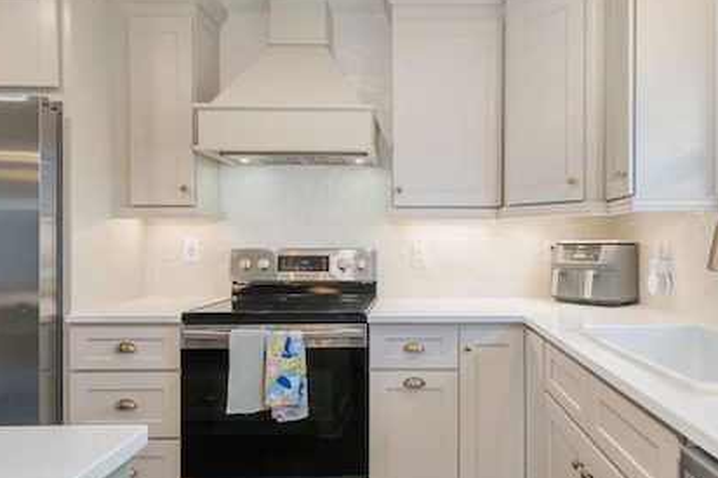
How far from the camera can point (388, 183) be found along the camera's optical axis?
275 centimetres

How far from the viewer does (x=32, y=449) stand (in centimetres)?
77

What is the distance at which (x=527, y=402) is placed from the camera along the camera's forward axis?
2044 millimetres

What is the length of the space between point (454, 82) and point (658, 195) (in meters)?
1.08

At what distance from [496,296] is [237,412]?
138cm

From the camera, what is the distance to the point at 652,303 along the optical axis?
2173mm

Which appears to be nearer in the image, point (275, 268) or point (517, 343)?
point (517, 343)

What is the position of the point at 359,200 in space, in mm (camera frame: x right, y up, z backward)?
(14, 200, -2763)

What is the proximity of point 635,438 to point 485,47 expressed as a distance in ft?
6.24

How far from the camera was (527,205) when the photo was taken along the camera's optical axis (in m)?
2.25

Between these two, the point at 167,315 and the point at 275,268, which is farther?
the point at 275,268

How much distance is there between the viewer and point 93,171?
96.6 inches

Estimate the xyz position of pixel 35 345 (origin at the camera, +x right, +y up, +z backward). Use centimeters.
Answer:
(-123, -41, -218)

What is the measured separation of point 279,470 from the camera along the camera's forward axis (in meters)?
2.15

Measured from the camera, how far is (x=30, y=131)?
2165 mm

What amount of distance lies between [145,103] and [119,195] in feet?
1.47

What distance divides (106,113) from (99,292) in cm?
82

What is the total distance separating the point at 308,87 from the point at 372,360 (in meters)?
1.27

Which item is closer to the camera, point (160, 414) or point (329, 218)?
point (160, 414)

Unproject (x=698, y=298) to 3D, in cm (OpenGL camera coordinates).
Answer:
(127, -22, -179)

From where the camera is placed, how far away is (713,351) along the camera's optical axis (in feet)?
4.98
